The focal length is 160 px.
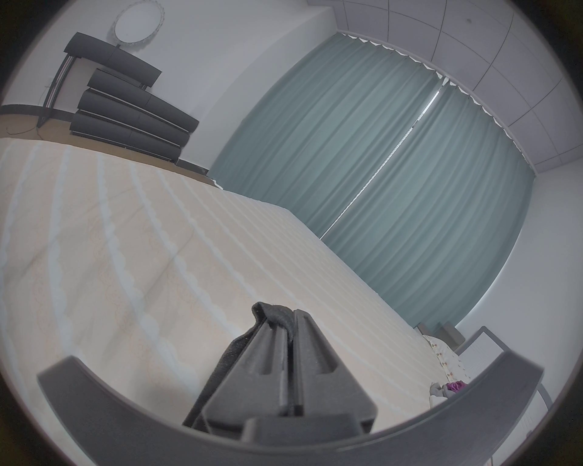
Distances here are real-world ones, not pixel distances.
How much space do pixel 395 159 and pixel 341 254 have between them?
0.998 m

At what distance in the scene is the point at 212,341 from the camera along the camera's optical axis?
0.134m

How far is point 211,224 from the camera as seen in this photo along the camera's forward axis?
0.320 metres

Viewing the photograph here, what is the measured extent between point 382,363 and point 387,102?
1993 mm

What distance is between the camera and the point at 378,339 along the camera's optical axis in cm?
39.2

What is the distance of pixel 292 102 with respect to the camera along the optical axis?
1464 millimetres

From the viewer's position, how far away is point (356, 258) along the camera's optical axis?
1.317 m

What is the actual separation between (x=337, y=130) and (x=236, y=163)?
118.3 cm

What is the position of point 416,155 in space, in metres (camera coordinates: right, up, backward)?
(1.134, 0.700, -1.103)

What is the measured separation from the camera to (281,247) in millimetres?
488

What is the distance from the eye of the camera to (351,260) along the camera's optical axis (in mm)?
1331

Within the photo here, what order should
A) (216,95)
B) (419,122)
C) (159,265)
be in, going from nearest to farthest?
(159,265) → (419,122) → (216,95)

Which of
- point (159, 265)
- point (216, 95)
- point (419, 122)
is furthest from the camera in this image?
point (216, 95)

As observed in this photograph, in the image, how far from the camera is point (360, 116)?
1.247 meters

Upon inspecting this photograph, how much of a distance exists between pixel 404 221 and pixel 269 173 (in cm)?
137.2

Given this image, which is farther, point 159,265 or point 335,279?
point 335,279

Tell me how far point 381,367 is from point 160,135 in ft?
6.877

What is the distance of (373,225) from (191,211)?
4.378 ft

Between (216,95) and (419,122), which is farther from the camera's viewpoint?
(216,95)

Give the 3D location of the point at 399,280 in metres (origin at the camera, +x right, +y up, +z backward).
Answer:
(0.965, -0.422, -1.205)

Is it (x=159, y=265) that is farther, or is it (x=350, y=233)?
(x=350, y=233)

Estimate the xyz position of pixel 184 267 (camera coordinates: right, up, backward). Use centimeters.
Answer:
(-14.4, -4.7, -18.4)

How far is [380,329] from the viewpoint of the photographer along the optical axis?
0.476 metres
